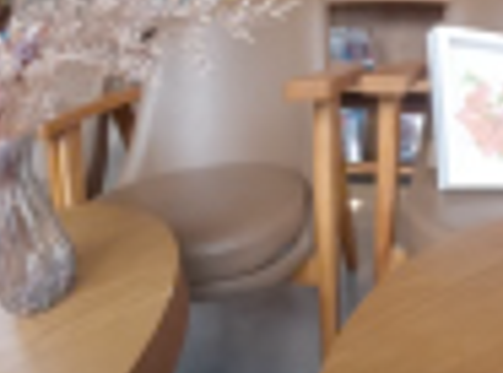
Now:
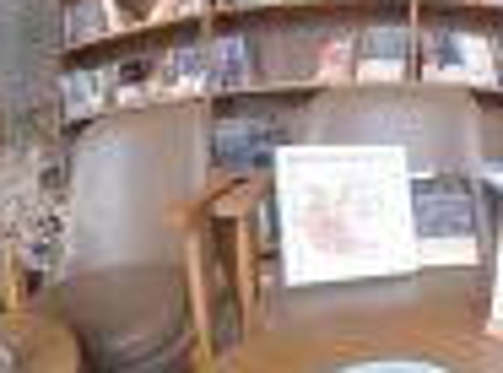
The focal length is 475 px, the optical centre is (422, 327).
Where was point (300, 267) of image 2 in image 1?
[458, 167]
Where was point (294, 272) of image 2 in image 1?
[452, 173]
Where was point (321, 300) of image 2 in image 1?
[483, 208]
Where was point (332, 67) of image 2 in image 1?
out of view
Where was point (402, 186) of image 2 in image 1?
out of view
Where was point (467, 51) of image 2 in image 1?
out of view
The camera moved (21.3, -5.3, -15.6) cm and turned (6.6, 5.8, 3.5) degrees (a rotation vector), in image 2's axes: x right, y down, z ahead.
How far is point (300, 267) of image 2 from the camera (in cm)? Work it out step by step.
Same point in image 1: (458, 167)
Lens distortion: too large to triangulate
Depth by eye ≈ 92.5 cm
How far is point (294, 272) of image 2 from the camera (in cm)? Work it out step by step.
Same point in image 1: (452, 173)
Lens distortion: too large to triangulate
Depth by eye ≈ 92.0 cm
